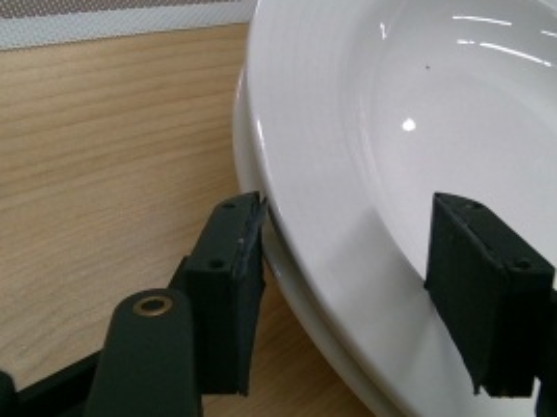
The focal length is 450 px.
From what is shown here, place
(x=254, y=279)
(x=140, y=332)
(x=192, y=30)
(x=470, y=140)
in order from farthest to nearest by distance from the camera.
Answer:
(x=192, y=30), (x=470, y=140), (x=254, y=279), (x=140, y=332)

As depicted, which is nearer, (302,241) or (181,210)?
(302,241)

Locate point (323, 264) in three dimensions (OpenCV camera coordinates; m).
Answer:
(0.009, 0.011, 0.089)

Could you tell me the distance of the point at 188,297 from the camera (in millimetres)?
71

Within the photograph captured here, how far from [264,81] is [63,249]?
7.6cm

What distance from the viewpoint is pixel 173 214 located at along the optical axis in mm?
148

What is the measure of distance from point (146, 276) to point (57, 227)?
0.096ft

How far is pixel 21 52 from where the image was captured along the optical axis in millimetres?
161

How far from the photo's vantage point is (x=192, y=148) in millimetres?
164

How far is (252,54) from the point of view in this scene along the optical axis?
10.7 cm

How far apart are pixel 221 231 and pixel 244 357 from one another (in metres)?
0.02

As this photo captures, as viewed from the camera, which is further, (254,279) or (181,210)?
(181,210)

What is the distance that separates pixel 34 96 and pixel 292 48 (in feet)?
0.30

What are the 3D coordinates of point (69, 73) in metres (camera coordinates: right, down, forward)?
(-0.073, -0.048, 0.163)

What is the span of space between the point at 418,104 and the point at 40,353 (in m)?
0.15

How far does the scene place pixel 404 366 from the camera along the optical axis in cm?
8.3

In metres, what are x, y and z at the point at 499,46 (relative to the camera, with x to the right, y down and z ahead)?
(0.093, -0.068, 0.182)

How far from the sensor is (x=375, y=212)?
99mm

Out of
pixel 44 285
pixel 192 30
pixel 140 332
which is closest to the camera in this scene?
pixel 140 332

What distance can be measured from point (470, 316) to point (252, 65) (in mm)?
71

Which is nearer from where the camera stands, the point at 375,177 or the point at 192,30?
the point at 375,177

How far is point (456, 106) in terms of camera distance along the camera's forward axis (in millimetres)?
173

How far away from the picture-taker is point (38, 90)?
15.5 centimetres
